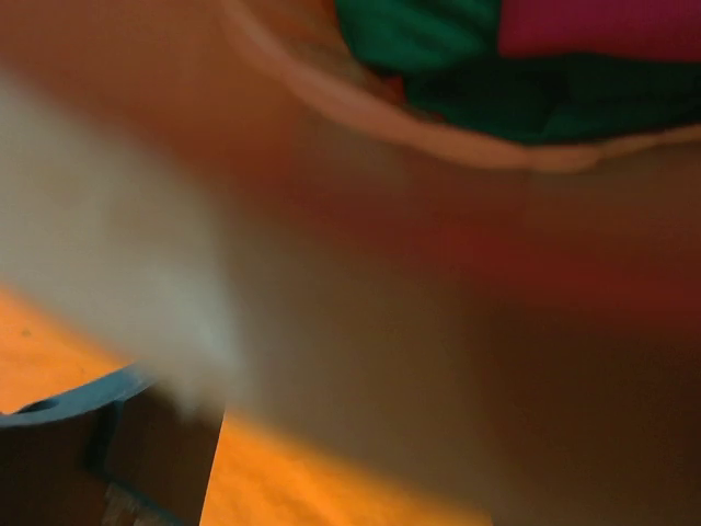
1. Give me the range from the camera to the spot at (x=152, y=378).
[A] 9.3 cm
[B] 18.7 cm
[A] 9.3 cm
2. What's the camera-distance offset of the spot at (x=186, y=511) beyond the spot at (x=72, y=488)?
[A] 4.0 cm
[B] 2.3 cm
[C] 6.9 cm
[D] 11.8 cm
[A] 4.0 cm
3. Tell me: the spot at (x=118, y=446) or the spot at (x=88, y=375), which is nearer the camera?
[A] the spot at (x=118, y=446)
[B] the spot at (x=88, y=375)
[A] the spot at (x=118, y=446)
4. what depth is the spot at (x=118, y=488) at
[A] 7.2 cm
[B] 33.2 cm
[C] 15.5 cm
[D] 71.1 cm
[A] 7.2 cm
